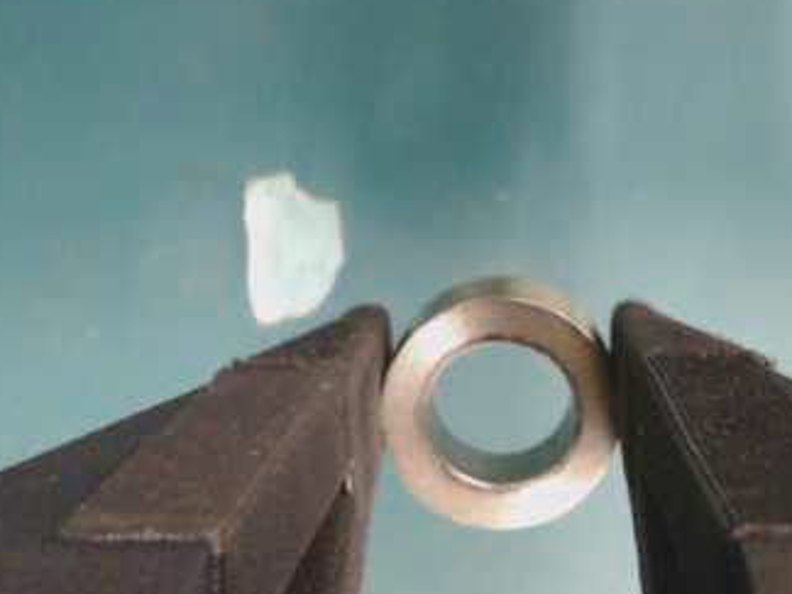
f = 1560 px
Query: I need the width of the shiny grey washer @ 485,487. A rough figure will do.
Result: Probably around 2 centimeters.
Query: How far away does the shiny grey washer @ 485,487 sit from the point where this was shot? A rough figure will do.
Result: 16 centimeters.
